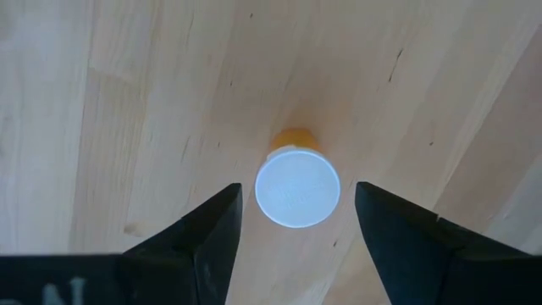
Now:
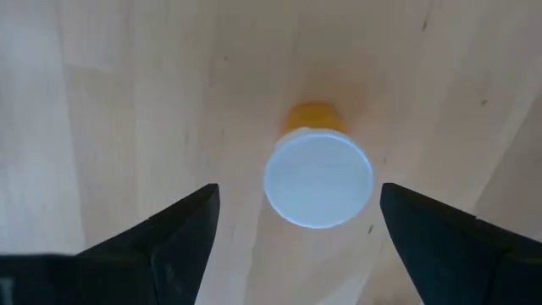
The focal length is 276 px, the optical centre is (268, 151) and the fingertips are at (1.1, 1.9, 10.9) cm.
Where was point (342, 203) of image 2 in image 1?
[315, 208]
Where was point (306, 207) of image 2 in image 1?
[287, 209]
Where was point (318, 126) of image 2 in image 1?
[302, 146]
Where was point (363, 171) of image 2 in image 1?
[333, 185]
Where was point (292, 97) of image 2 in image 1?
[281, 121]
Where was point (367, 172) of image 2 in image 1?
[336, 186]
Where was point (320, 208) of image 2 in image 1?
[298, 211]
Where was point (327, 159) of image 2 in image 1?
[307, 172]
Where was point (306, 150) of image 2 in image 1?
[292, 163]
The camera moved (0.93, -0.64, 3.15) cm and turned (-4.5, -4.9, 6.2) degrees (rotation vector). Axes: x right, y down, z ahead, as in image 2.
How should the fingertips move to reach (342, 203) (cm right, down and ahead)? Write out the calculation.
Match in image 1: (315, 208)
Lens distortion: small
With the camera's turn undone = (315, 208) rotated by (4.5, 4.9, -6.2) degrees = (344, 180)
Parallax in y = 180 - 203 = -23 px
Pixels from centre = 180 - 151 = 29 px
Depth = (focal length * move down - pixels from centre * move ahead) / parallax = (276 * (-0.64) - 29 * 3.15) / (-23) = (-176.64 - 91.35) / (-23) = -267.99 / (-23) = 11.7 cm
Right of the camera = (x - centre x) * depth / focal length = (342 - 268) * 11.7 / 276 = 3.1 cm
Down from the camera = (y - centre y) * depth / focal length = (203 - 151) * 11.7 / 276 = 2.2 cm
From the fingertips = (right, down, depth) - fingertips = (3.1, 2.2, 11.7) - (1.1, 1.9, 10.9) = (2.0, 0.3, 0.8) cm
Between the fingers? maybe
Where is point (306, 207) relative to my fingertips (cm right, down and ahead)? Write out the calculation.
Match in image 1: (287, 209)
Lens distortion: small
With the camera's turn undone = (287, 209) rotated by (4.5, 4.9, -6.2) degrees = (315, 184)
Parallax in y = 184 - 207 = -23 px
Pixels from centre = 184 - 151 = 33 px
Depth = (focal length * move down - pixels from centre * move ahead) / parallax = (276 * (-0.64) - 33 * 3.15) / (-23) = (-176.64 - 103.95) / (-23) = -280.59 / (-23) = 12.2 cm
Right of the camera = (x - centre x) * depth / focal length = (306 - 268) * 12.2 / 276 = 1.7 cm
Down from the camera = (y - centre y) * depth / focal length = (207 - 151) * 12.2 / 276 = 2.5 cm
From the fingertips = (right, down, depth) - fingertips = (1.7, 2.5, 12.2) - (1.1, 1.9, 10.9) = (0.6, 0.6, 1.3) cm
Between the fingers? maybe
